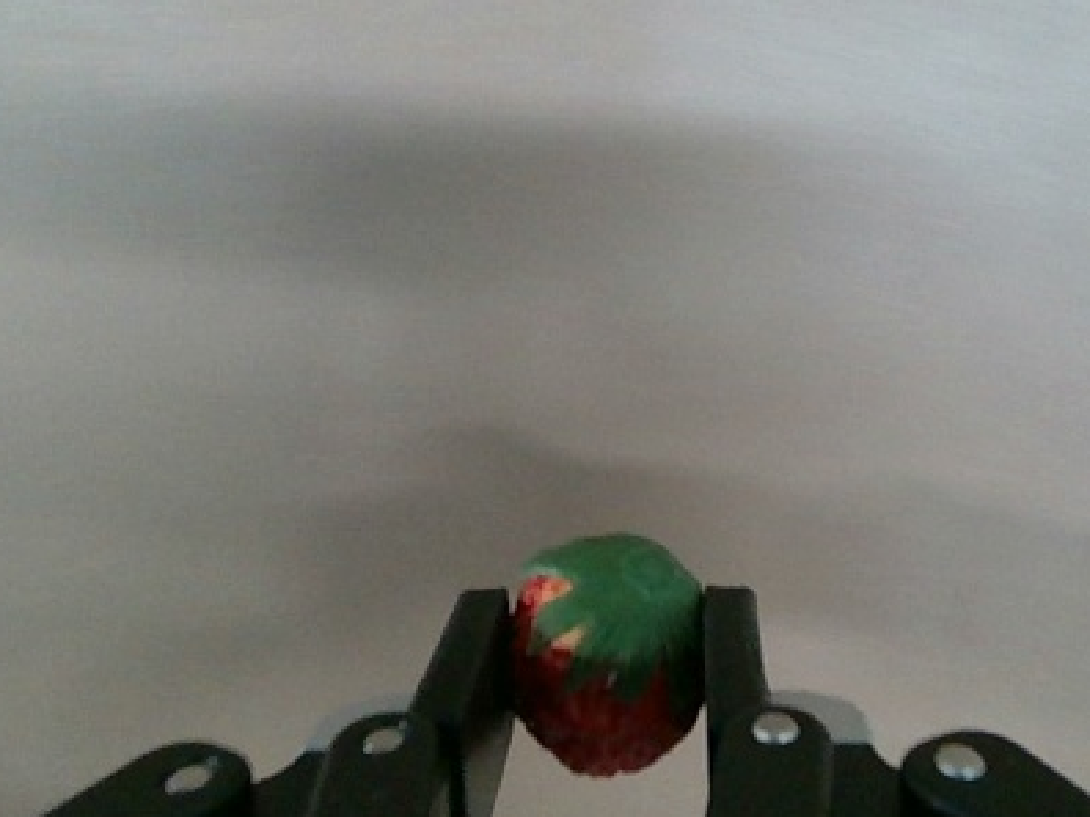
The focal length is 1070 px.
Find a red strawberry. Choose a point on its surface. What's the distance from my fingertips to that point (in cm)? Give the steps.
Where the fingertips would meet: at (605, 645), depth ≈ 16.4 cm
Red strawberry: at (604, 625), depth ≈ 14.2 cm
Ahead = object depth - fingertip depth = 14.2 - 16.4 = -2.2 cm
Right of the fingertips ≈ 0.1 cm
Down from the fingertips ≈ -1.0 cm
Straight-line distance = sqrt(ahead^2 + right^2 + down^2) = sqrt((-2.2)^2 + 0.1^2 + (-1.0)^2) = 2.4 cm
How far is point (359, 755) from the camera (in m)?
0.11
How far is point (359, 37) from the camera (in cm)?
21.3
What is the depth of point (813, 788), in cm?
10.6
